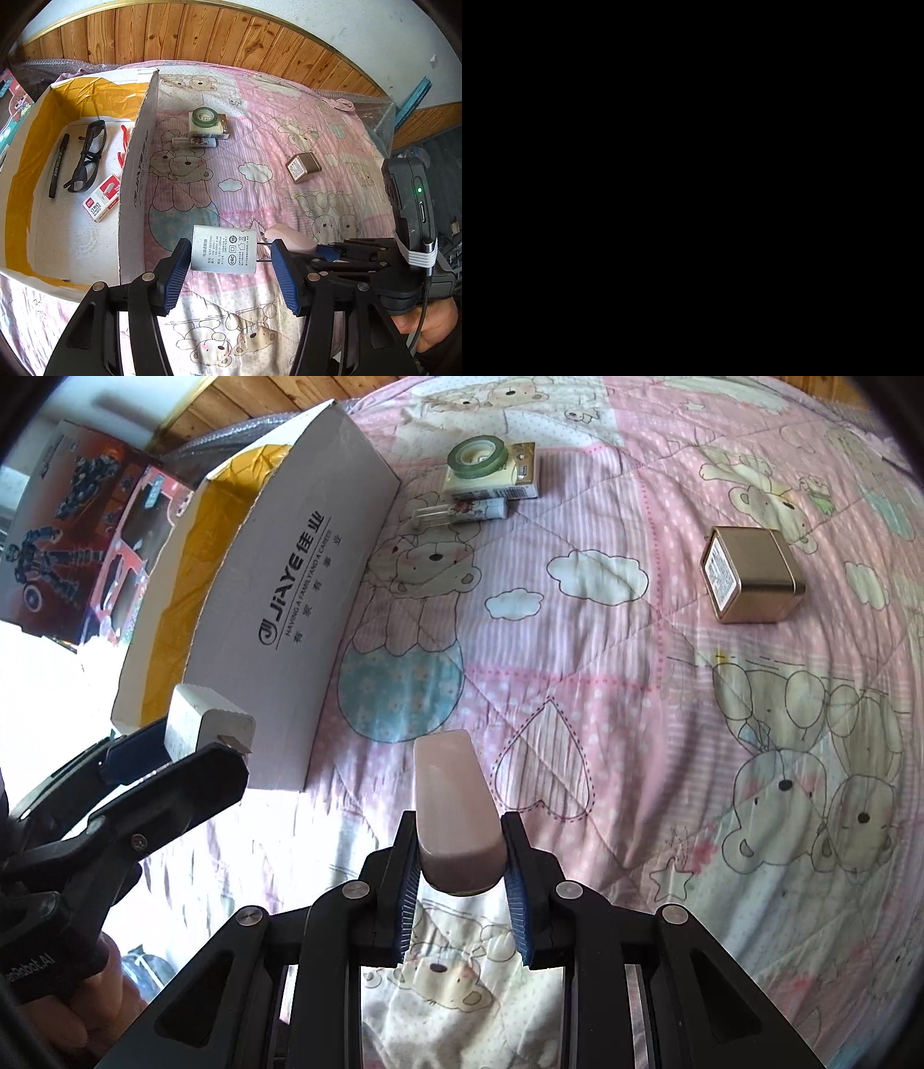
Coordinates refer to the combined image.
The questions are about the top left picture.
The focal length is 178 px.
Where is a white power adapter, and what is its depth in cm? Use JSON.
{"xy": [223, 254], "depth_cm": 10.4}
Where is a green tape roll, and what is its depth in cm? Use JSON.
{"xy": [204, 116], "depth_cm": 30.8}
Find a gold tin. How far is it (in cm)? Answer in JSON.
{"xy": [303, 167], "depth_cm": 31.3}
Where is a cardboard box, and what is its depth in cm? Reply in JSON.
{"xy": [138, 173], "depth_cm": 18.1}
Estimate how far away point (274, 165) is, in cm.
34.5
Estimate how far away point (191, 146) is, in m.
0.304
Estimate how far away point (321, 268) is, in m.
0.118
